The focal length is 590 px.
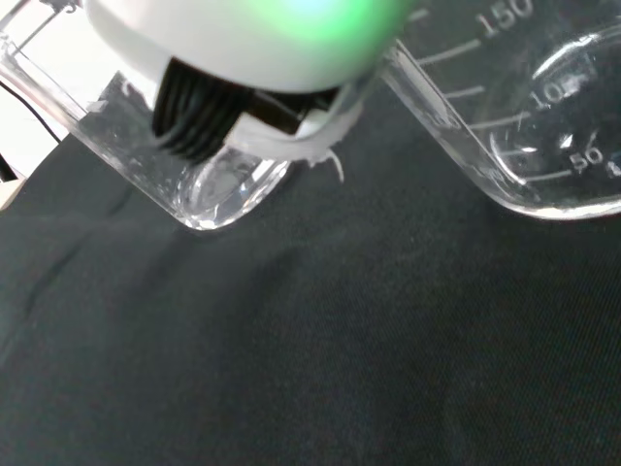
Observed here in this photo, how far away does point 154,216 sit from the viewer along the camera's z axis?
0.273 metres

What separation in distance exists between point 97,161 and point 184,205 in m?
0.197

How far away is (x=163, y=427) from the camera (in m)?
0.171

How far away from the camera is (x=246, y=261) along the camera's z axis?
200 mm

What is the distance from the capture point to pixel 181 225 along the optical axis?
25.0 centimetres

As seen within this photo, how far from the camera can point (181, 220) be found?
0.235 m

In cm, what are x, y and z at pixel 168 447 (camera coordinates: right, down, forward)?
(-4.0, 5.9, 16.4)

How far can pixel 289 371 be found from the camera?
153mm

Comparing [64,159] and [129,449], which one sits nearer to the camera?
[129,449]

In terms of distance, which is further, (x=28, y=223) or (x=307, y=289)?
(x=28, y=223)

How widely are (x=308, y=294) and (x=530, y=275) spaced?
0.064 m

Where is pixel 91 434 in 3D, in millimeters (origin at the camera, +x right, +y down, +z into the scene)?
(-71, 65, 192)

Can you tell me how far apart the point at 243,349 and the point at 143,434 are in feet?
0.129

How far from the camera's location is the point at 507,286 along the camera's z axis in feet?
0.419

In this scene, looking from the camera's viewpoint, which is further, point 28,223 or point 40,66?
point 28,223

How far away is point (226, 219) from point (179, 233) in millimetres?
31

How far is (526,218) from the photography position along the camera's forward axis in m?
0.137

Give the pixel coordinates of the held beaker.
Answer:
(209, 194)
